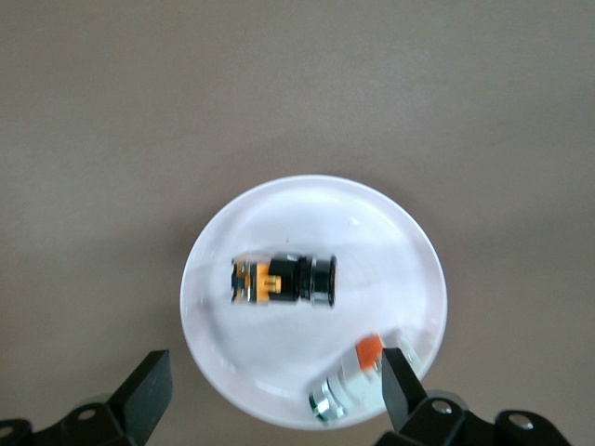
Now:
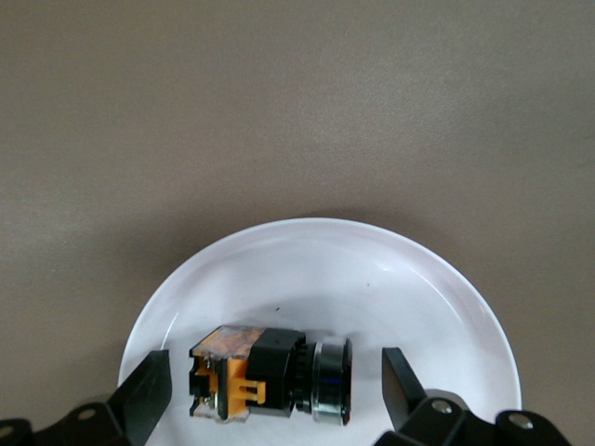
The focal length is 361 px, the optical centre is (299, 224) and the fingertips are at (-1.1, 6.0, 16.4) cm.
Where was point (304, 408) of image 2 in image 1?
[305, 297]
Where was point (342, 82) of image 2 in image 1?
[332, 85]
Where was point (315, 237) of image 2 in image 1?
[313, 190]
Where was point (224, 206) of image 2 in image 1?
[251, 170]
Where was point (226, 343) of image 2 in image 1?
[254, 257]
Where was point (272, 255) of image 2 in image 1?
[283, 203]
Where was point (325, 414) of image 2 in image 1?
[319, 301]
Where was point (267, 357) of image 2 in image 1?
[281, 264]
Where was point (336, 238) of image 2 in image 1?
[327, 190]
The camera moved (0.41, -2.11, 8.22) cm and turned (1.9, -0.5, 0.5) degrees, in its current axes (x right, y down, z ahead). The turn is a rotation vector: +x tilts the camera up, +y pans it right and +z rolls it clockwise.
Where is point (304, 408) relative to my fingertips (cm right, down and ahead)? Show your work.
Same point in image 1: (305, 297)
Lens distortion: small
Without the rotation = (305, 297) rotated by (-1.9, 0.5, -0.5) degrees = (309, 309)
Parallax in y = 309 - 408 = -99 px
Pixels from centre = 309 - 224 = 85 px
Depth = (focal length * move down - pixels from centre * move ahead) / parallax = (361 * (-2.11) - 85 * 8.22) / (-99) = (-761.71 - 698.7) / (-99) = -1460.41 / (-99) = 14.8 cm
Right of the camera = (x - centre x) * depth / focal length = (304 - 299) * 14.8 / 361 = 0.2 cm
Down from the camera = (y - centre y) * depth / focal length = (408 - 224) * 14.8 / 361 = 7.5 cm
Offset = (right, down, depth) - fingertips = (0.2, 7.5, 14.8) - (-1.1, 6.0, 16.4) = (1.3, 1.5, -1.6) cm
Between the fingers? maybe
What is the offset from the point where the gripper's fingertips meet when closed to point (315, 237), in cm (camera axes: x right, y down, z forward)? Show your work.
Same point in image 1: (313, 190)
Lens distortion: small
Without the rotation = (313, 190) rotated by (-1.9, 0.5, -0.5) degrees = (316, 202)
Parallax in y = 202 - 237 = -35 px
Pixels from centre = 202 - 224 = -22 px
Depth = (focal length * move down - pixels from centre * move ahead) / parallax = (361 * (-2.11) - (-22) * 8.22) / (-35) = (-761.71 - (-180.84)) / (-35) = -580.87 / (-35) = 16.6 cm
Right of the camera = (x - centre x) * depth / focal length = (315 - 299) * 16.6 / 361 = 0.7 cm
Down from the camera = (y - centre y) * depth / focal length = (237 - 224) * 16.6 / 361 = 0.6 cm
Offset = (right, down, depth) - fingertips = (0.7, 0.6, 16.6) - (-1.1, 6.0, 16.4) = (1.8, -5.4, 0.2) cm
Between the fingers? no
